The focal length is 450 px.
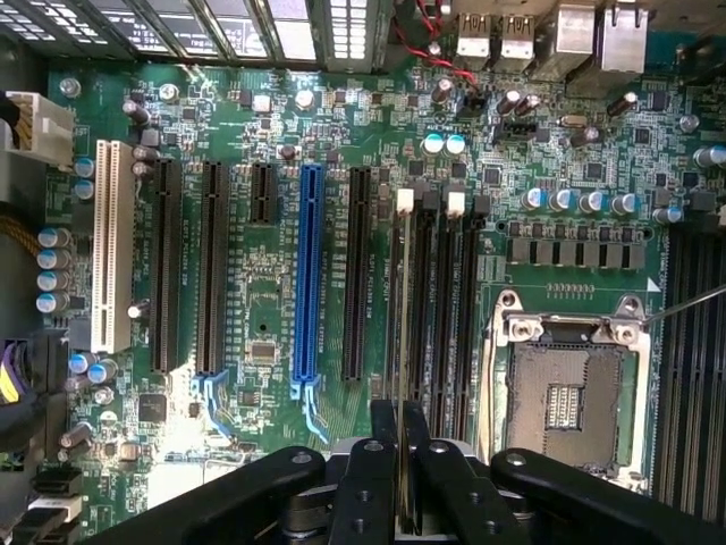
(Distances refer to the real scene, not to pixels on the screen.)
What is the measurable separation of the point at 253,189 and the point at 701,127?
0.654ft

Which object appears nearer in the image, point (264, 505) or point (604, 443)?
point (264, 505)

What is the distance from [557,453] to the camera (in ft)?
0.649

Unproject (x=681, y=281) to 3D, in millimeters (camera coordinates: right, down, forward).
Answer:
(142, 2, 196)

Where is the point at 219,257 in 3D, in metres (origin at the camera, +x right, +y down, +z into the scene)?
(-0.061, -0.009, 0.190)

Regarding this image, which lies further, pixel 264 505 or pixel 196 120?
pixel 196 120

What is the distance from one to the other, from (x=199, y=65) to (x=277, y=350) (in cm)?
12.8

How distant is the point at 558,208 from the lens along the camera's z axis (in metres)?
0.193

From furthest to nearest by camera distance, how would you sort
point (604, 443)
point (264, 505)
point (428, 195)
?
point (604, 443)
point (428, 195)
point (264, 505)

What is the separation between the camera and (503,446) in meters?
0.197

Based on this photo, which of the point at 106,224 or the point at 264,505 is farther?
the point at 106,224

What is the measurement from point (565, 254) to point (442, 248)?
0.173 feet

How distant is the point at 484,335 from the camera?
196 mm

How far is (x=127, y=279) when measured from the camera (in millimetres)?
187

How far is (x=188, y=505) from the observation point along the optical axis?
0.081m

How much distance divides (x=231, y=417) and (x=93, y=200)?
11.0cm

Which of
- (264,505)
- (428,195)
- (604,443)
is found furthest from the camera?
(604,443)

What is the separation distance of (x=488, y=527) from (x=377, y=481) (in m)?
0.024

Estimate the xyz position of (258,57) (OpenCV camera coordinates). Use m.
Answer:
(-0.044, -0.092, 0.186)

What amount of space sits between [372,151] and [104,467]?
0.182 m

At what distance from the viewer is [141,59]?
0.189 meters

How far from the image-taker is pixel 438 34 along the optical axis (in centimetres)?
17.9

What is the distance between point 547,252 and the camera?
0.624 feet
